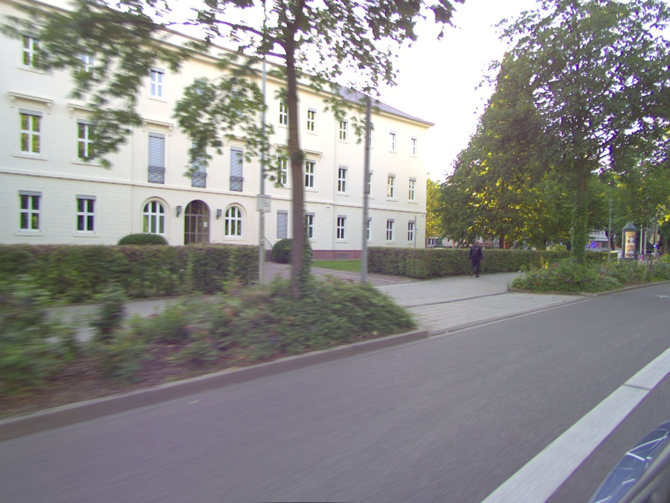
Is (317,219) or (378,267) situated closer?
(378,267)

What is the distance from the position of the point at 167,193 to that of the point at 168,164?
68.6 inches

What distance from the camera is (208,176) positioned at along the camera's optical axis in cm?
2730

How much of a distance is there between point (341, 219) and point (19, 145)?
23.1 metres

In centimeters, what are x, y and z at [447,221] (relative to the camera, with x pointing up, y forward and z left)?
(232, 3426, -896)

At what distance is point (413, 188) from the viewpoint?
41.8 metres

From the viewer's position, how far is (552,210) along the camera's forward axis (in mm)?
29825

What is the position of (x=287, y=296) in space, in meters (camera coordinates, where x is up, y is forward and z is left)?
(-0.71, 6.79, 0.78)

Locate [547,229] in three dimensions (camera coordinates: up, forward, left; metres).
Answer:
(1.45, 29.14, -14.26)

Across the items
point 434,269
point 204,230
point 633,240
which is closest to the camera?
point 434,269

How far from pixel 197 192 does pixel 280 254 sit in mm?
7049

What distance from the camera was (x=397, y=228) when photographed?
40.1 meters

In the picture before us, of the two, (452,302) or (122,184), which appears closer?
(452,302)

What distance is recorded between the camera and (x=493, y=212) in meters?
29.4

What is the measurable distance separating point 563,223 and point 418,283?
19.2 m

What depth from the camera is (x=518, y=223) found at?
95.7 ft

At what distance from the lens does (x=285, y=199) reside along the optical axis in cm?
3135

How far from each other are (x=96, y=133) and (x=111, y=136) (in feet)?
1.15

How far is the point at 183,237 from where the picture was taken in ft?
104

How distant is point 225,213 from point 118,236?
23.9 ft

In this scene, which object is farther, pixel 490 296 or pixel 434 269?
pixel 434 269

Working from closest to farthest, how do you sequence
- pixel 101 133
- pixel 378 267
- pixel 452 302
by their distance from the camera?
pixel 101 133 → pixel 452 302 → pixel 378 267

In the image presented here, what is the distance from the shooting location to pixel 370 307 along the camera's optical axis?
726cm
